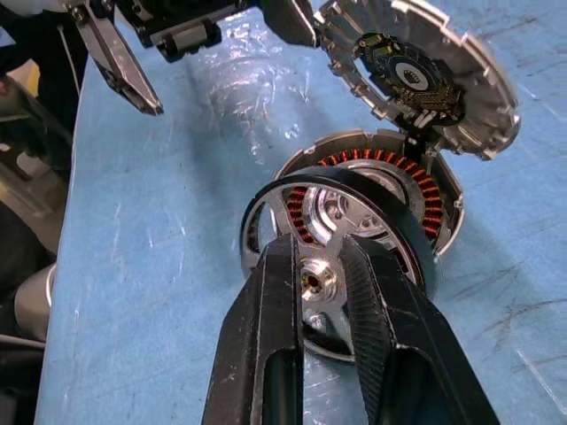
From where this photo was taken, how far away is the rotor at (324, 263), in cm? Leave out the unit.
11.6
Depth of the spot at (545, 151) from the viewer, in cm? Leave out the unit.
20.4
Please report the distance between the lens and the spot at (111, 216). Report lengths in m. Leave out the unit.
0.238
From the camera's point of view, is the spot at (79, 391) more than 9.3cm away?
Yes
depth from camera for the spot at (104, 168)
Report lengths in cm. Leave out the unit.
27.1
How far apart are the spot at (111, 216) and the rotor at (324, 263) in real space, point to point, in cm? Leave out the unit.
18.0
